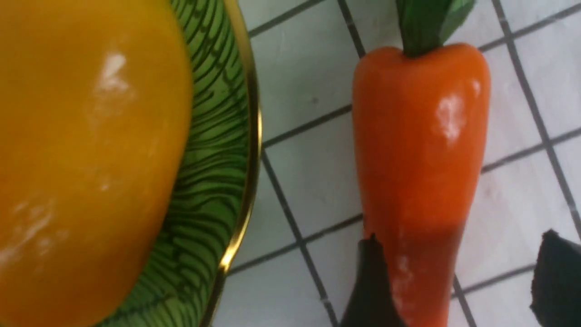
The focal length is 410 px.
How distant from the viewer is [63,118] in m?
0.110

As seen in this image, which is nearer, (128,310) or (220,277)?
(220,277)

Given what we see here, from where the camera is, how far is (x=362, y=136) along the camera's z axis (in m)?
0.131

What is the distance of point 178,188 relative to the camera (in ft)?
0.528

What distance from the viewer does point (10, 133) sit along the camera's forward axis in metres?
0.105

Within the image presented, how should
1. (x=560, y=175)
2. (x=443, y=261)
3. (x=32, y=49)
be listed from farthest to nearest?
(x=560, y=175)
(x=443, y=261)
(x=32, y=49)

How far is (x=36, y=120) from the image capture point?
107 millimetres

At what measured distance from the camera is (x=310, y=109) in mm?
161

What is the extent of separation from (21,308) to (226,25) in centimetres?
10.1

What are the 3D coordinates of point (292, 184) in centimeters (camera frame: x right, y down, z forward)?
(-0.3, 0.5, 16.4)

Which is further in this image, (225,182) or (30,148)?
(225,182)

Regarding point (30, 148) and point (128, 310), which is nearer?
point (30, 148)

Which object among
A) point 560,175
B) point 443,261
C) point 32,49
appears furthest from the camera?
point 560,175

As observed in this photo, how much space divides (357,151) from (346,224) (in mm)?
39

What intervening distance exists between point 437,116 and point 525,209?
0.217 ft

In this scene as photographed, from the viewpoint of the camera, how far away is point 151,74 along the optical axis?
0.125 meters

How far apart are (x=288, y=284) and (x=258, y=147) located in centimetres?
6.6

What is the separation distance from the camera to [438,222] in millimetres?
123

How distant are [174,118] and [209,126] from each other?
1.9 cm

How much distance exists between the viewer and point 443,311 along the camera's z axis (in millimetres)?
135

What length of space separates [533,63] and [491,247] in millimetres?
69

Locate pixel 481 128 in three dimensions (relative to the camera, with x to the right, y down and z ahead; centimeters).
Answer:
(5.3, -1.2, 12.1)

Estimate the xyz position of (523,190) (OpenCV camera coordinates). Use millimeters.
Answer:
(83, 7, 154)
